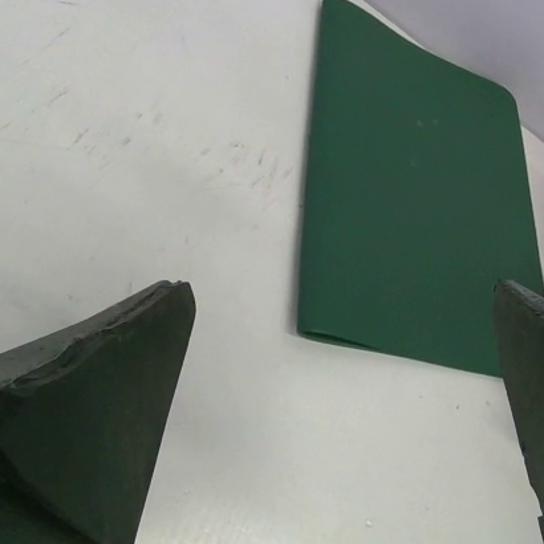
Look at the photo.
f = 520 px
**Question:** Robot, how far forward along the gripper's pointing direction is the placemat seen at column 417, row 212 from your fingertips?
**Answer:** About 18.2 centimeters.

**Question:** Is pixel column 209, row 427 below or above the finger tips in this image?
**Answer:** Pixel column 209, row 427 appears below the finger tips in the image.

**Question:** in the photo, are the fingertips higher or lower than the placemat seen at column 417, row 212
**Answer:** The fingertips are lower in the photo.

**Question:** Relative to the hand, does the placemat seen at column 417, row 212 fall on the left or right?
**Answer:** Pretty sure it's right.

